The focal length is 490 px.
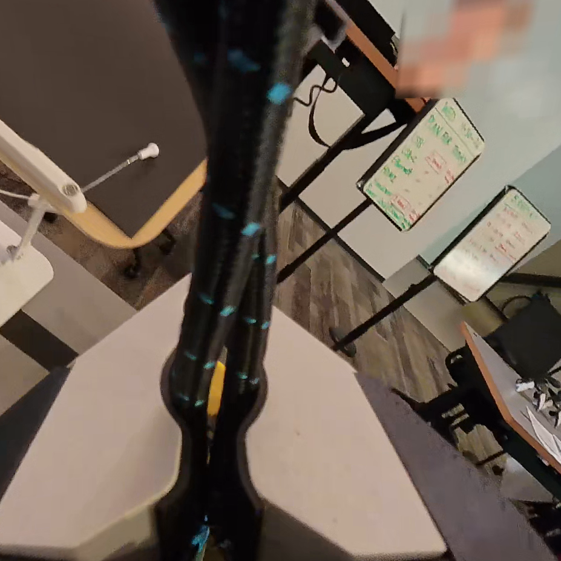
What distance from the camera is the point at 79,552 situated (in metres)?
0.057

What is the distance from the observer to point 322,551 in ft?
0.207

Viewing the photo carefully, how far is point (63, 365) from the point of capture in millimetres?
489

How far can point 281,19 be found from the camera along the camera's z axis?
0.157ft

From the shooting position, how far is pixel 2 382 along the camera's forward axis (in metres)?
0.420

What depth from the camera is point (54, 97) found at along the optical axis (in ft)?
1.367
